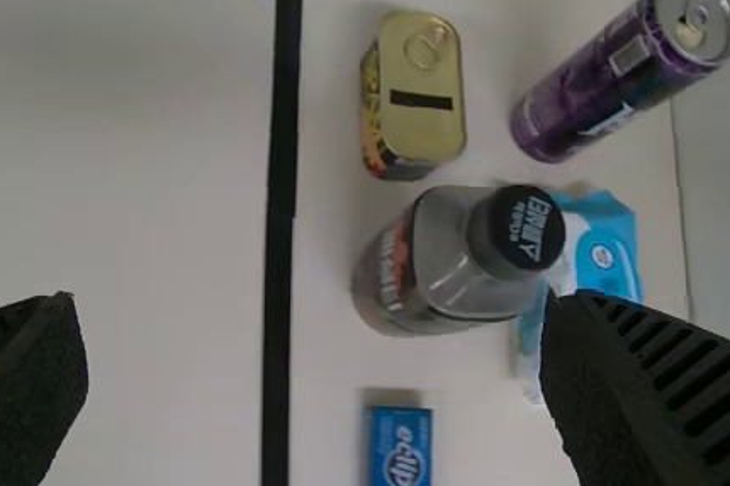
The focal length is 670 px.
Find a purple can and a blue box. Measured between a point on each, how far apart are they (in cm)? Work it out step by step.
Purple can: pixel (674, 38), depth: about 35.1 cm
Blue box: pixel (399, 430), depth: about 40.0 cm
Difference in the image plane: about 26.2 cm
Depth difference = 40.0 - 35.1 = 4.9 cm
Straight-line distance = sqrt(difference in the image plane^2 + depth difference^2) = sqrt(26.2^2 + 4.9^2) = 26.7 cm
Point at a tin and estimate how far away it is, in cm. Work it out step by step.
Location: (411, 68)
Edges: (410, 12), (414, 179)
Span in the image = sqrt((414 - 410)^2 + (179 - 12)^2) = 167 px
True span: about 10.9 cm
Depth = focal length * true span / span in the image = 670 * 10.9 / 167 = 43.7 cm
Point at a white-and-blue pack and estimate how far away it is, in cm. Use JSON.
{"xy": [600, 260], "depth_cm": 42.8}
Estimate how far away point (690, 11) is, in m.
0.357
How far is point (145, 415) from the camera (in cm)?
38.1
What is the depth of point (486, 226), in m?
0.276
